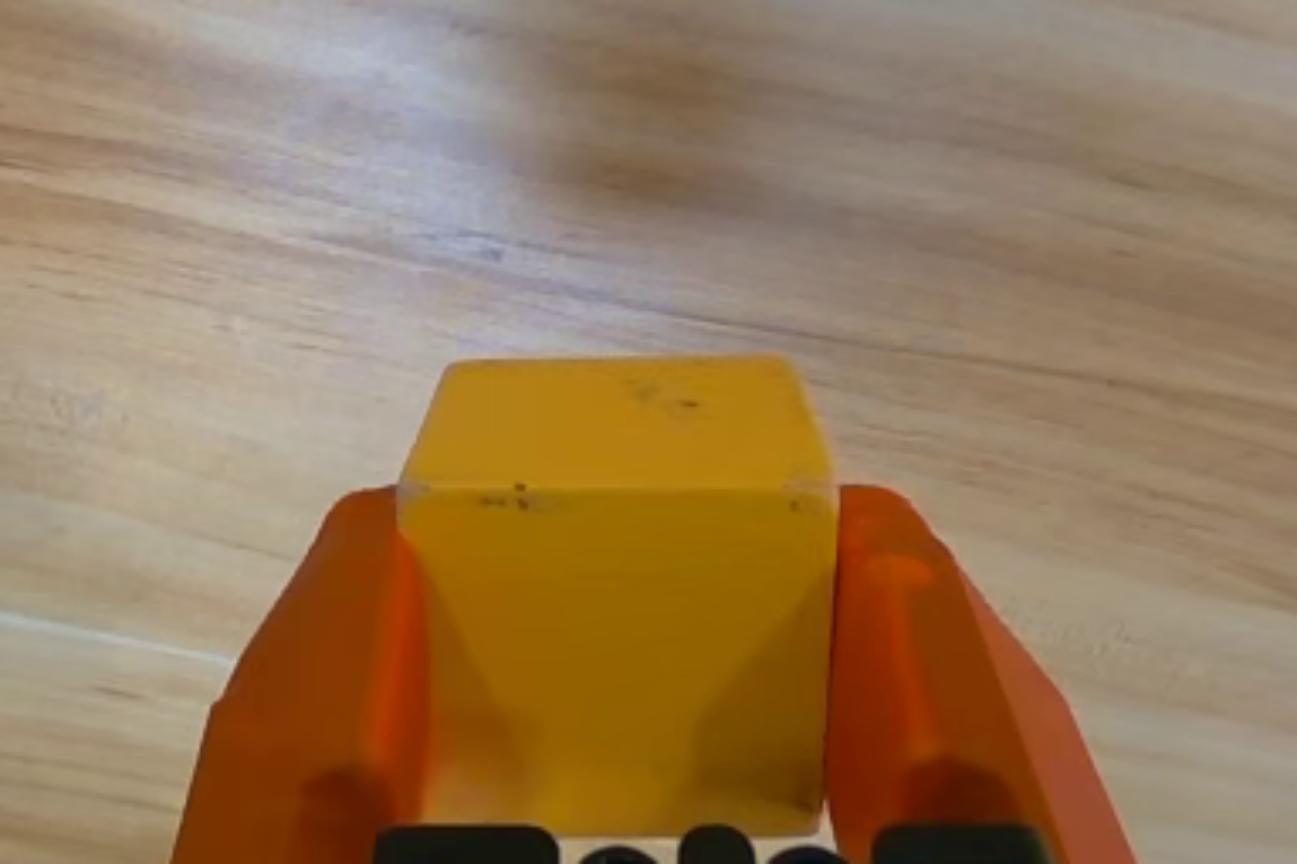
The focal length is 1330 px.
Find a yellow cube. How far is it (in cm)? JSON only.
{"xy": [614, 520], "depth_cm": 12.4}
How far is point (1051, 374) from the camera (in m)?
0.25
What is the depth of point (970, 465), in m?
0.26
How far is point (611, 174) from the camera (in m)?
0.23
